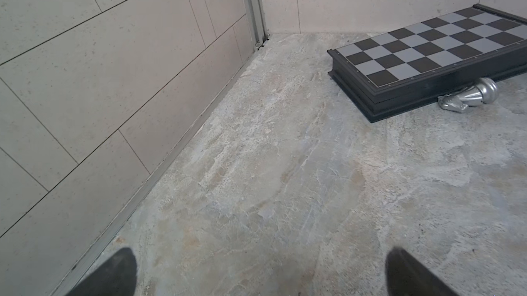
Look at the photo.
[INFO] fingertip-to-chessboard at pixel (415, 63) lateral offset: right: 20 centimeters
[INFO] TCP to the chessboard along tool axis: 25 centimeters
